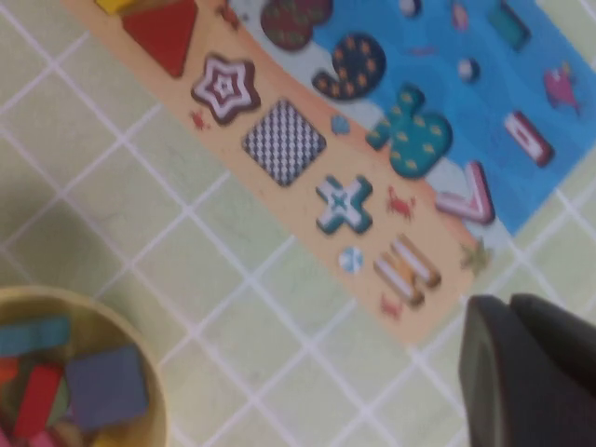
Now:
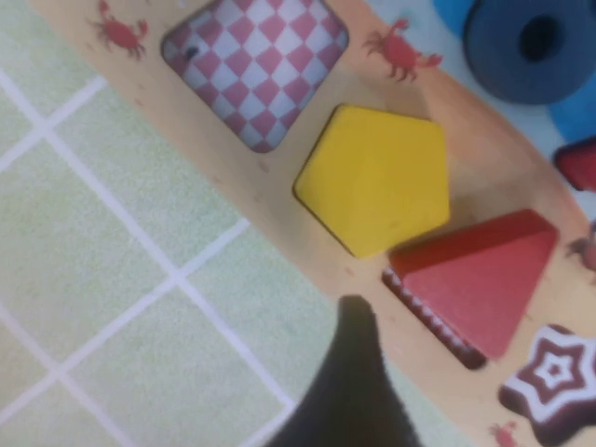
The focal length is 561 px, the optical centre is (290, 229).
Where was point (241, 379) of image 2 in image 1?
[91, 122]
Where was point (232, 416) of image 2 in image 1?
[88, 143]
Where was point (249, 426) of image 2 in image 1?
[97, 149]
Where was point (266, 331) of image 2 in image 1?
[103, 95]
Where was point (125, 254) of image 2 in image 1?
[26, 56]
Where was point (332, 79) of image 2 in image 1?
out of view
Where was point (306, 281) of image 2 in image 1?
[122, 68]
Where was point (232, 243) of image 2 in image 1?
[81, 49]
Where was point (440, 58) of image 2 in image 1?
out of view
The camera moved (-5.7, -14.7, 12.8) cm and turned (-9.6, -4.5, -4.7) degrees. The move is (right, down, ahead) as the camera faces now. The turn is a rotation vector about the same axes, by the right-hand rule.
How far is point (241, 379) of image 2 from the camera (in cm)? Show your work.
Match in image 1: (91, 122)
Lens distortion: small
Without the rotation = (91, 122) rotated by (9.6, 4.5, 4.7) degrees = (144, 9)
Disparity in y = 9 - 379 = -370 px
Pixels from centre = 9 - 229 = -220 px
Depth = (focal length * move down - pixels from centre * move ahead) / disparity = (561 * (-14.7) - (-220) * 12.8) / (-370) = (-8246.7 - (-2816)) / (-370) = -5430.7 / (-370) = 14.7 cm
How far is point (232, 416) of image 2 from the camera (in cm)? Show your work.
Match in image 1: (88, 143)
Lens distortion: small
Without the rotation = (88, 143) rotated by (9.6, 4.5, 4.7) degrees = (141, 32)
Disparity in y = 32 - 416 = -384 px
Pixels from centre = 32 - 229 = -197 px
Depth = (focal length * move down - pixels from centre * move ahead) / disparity = (561 * (-14.7) - (-197) * 12.8) / (-384) = (-8246.7 - (-2521.6)) / (-384) = -5725.1 / (-384) = 14.9 cm
